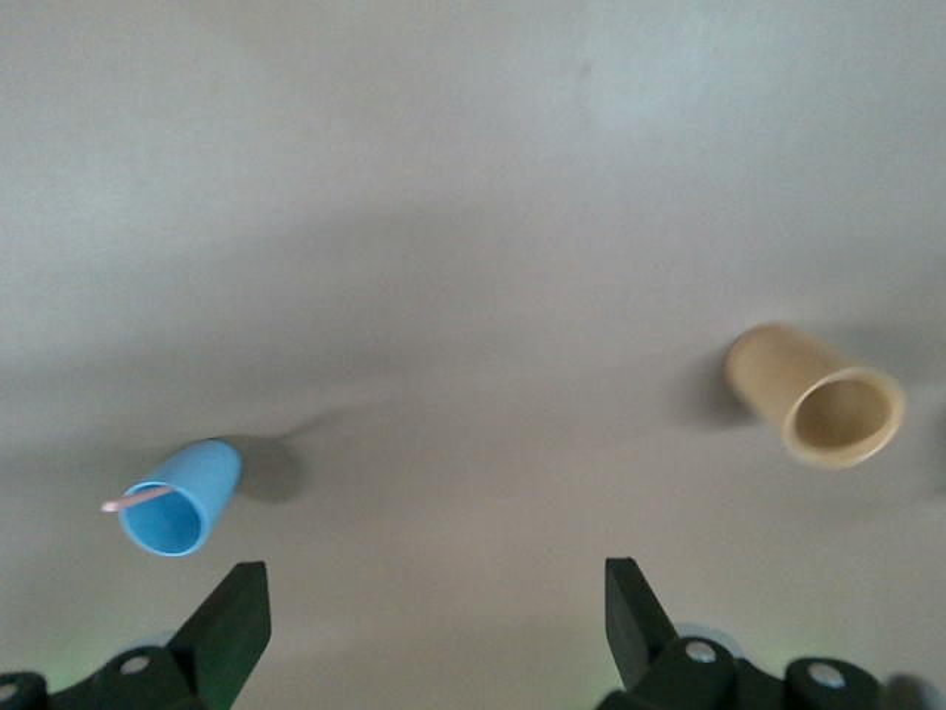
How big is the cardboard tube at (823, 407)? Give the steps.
Physical size ≈ 14.1 cm
Edge pixels: (727, 359), (888, 440)
Size in pixels = √((888 − 727)² + (440 − 359)²) = 180 px
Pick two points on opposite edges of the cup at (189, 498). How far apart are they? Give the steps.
Physical size ≈ 7.2 cm
Edge pixels: (149, 474), (219, 516)
Size in pixels = √((219 − 149)² + (516 − 474)²) = 82 px
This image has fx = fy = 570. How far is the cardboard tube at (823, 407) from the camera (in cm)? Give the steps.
Distance from the camera = focal length × physical size / size in pixels = 570 × 14.1 / 180 = 44.6 cm
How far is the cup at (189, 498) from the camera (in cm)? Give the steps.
Distance from the camera = focal length × physical size / size in pixels = 570 × 7.2 / 82 = 50.0 cm
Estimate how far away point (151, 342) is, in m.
0.559
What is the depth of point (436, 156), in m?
0.488
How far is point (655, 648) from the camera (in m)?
0.112
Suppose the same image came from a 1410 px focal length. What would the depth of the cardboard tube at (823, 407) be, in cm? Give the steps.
Distance from the camera = focal length × physical size / size in pixels = 1410 × 14.1 / 180 = 110.5 cm
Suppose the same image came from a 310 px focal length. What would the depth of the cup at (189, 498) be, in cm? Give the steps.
Distance from the camera = focal length × physical size / size in pixels = 310 × 7.2 / 82 = 27.2 cm
